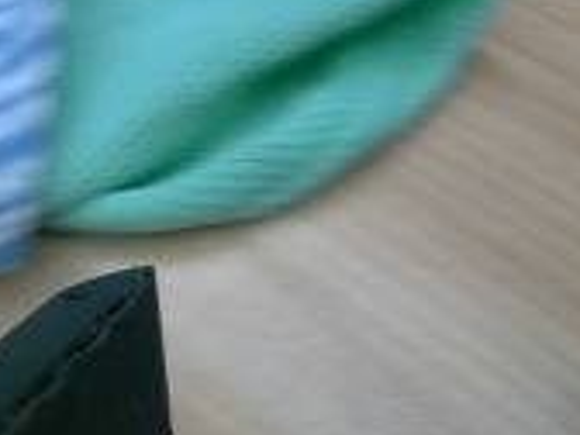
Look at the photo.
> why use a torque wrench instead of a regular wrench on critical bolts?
It lets you tighten the bolt to a specified torque, so it's neither too loose nor over-tightened.
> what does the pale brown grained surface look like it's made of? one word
wood
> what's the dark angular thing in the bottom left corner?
It looks like a finger or jaw of the gripper.
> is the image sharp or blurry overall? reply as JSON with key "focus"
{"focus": "blurry"}
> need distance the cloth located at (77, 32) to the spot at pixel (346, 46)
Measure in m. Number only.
0.053
